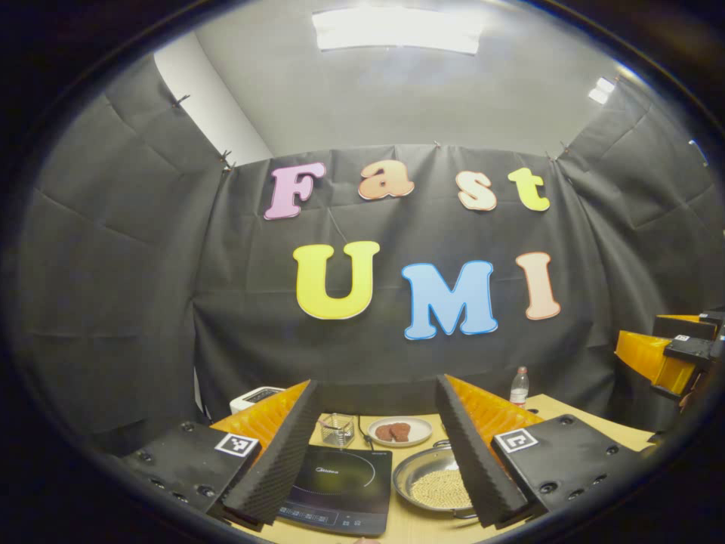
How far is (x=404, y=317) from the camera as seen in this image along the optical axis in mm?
890

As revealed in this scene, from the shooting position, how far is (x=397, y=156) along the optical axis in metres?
1.12

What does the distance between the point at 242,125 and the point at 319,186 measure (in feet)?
6.01

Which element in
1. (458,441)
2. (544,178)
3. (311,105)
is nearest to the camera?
(458,441)

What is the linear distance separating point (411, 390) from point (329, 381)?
319 mm

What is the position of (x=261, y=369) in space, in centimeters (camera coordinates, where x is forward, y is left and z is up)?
(87.9, 42.9, -46.0)

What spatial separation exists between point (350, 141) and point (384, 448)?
9.698ft

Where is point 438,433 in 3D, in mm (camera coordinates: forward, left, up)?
(600, -245, -605)

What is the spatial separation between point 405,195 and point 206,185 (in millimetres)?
1096

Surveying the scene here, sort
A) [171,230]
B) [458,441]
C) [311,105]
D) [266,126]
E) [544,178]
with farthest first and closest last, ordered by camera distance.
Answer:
1. [266,126]
2. [311,105]
3. [544,178]
4. [171,230]
5. [458,441]

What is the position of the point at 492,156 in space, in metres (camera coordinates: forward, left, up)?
(1.051, -0.707, 0.736)

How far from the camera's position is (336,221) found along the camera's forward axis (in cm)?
103.4

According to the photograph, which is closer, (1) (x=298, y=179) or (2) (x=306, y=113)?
(1) (x=298, y=179)

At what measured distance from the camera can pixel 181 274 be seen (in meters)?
0.88

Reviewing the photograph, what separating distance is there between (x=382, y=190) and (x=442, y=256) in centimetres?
43.7

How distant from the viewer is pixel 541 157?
1.01m

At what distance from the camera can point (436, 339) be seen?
85.1cm

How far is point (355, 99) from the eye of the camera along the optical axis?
1813 millimetres

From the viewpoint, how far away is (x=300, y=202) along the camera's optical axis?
1.09 m

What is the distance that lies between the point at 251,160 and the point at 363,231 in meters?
1.96

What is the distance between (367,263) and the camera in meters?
0.95

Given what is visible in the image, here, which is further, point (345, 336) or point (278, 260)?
point (278, 260)

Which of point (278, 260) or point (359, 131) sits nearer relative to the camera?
point (278, 260)
